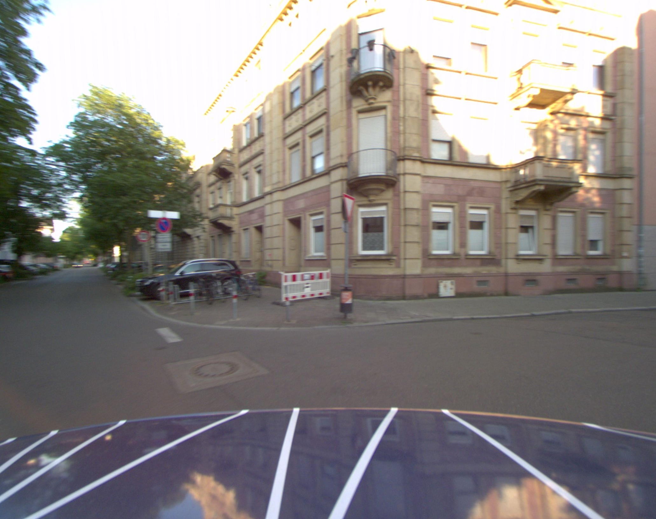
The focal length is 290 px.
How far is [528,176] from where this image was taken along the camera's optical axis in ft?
38.5

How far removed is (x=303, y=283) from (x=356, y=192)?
3.91 m

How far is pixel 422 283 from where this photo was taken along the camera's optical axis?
11.0 meters

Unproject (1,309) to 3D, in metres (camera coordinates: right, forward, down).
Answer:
(-12.16, 9.43, 1.87)

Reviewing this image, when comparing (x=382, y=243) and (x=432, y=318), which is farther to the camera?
(x=382, y=243)

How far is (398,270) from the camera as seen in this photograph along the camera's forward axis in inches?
428

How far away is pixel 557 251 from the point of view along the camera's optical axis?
43.7 feet

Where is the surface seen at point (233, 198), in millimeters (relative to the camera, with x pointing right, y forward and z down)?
(-6322, 18639, -4054)

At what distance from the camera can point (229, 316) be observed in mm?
8465

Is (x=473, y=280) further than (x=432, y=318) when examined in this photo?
Yes

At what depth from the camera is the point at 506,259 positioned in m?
12.4

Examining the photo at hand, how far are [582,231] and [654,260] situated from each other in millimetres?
4414

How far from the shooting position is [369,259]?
10625mm

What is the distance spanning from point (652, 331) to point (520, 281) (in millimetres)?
4710

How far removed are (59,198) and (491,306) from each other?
111ft

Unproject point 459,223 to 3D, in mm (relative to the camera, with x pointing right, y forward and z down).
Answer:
(4918, 11698, -1385)

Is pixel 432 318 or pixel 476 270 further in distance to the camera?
pixel 476 270

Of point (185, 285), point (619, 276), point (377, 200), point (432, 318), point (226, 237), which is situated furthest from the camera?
point (226, 237)

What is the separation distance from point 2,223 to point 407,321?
26703 millimetres

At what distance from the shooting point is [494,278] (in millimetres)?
12116

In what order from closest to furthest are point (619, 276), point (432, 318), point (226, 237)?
point (432, 318), point (619, 276), point (226, 237)

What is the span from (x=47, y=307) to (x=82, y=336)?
655 cm

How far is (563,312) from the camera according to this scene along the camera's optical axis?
10125mm
